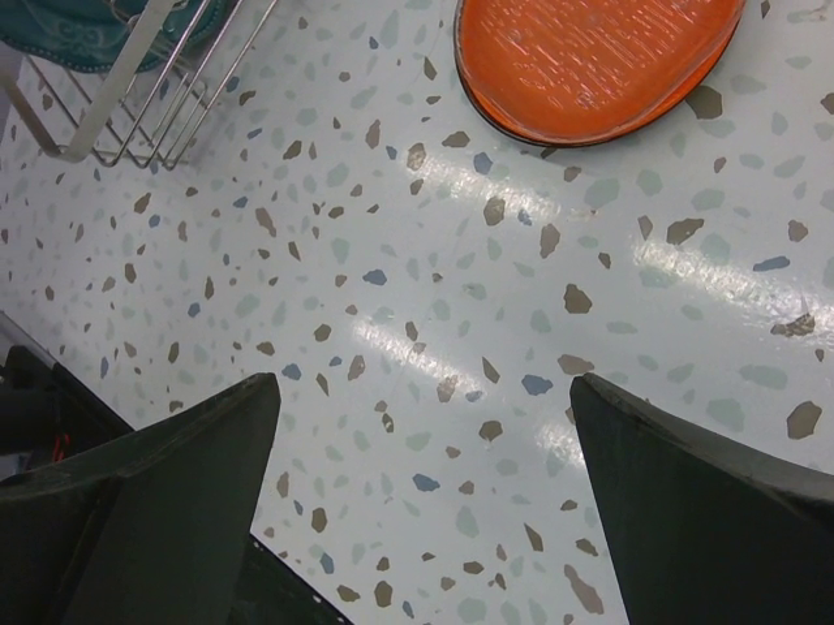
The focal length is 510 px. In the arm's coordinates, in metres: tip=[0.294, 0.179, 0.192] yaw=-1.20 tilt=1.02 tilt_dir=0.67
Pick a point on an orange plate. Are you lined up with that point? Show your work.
Orange plate: at (563, 72)
Going straight down, the gripper lands at: (556, 370)
Gap right in the picture ≈ 0.015 m
Gap up in the picture ≈ 0.170 m
Picture right, in the arm's axes = (cos(yaw), sin(yaw)) = (cos(-1.20), sin(-1.20)) = (0.362, -0.932)
Picture up, in the arm's axes = (-sin(yaw), cos(yaw)) = (0.932, 0.362)
Move = gap right × picture right + gap up × picture up = 0.015 × (0.362, -0.932) + 0.170 × (0.932, 0.362) = (0.164, 0.048) m
Target = tip + move = (0.294, 0.179) + (0.164, 0.048) = (0.458, 0.227) m
Distance to move = √(0.164² + 0.048²) = 0.171 m
Lined up (within 0.02 m)? 0.171 ≥ 0.02, so no
